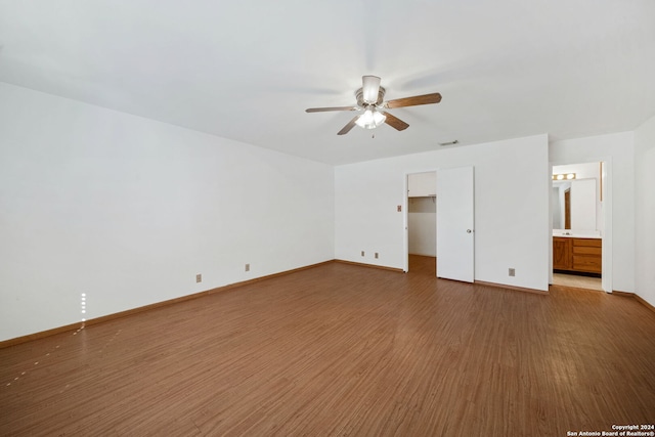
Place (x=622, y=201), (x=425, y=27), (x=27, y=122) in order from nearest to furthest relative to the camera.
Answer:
(x=425, y=27) → (x=27, y=122) → (x=622, y=201)

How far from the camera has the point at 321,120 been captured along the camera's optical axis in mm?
3037

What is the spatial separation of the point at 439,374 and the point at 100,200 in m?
3.98

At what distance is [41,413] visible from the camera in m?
1.52

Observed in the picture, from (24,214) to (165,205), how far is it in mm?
1214

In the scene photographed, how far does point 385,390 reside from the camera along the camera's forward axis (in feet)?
5.59

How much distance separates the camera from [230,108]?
9.11ft

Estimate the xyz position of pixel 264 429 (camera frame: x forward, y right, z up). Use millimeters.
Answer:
(1401, -377, -1264)

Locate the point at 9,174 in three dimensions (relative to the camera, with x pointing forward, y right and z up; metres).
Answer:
(2.29, -3.11, 0.43)

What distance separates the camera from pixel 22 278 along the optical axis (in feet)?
7.68

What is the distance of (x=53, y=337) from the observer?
2.44 meters

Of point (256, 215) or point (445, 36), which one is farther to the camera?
point (256, 215)

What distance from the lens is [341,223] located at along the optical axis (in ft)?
19.8

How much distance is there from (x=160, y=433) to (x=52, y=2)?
8.63ft

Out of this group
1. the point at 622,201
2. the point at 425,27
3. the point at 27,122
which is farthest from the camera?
the point at 622,201

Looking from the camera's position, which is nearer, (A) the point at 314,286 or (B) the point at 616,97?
(B) the point at 616,97

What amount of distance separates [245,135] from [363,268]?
370cm

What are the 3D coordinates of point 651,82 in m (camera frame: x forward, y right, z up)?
(2.17, 3.01, 1.26)

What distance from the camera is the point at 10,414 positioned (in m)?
1.51

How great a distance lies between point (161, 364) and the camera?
2008mm

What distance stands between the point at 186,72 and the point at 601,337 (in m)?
4.75

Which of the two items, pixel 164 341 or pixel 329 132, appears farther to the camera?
pixel 329 132

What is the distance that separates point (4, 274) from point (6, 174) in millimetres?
973
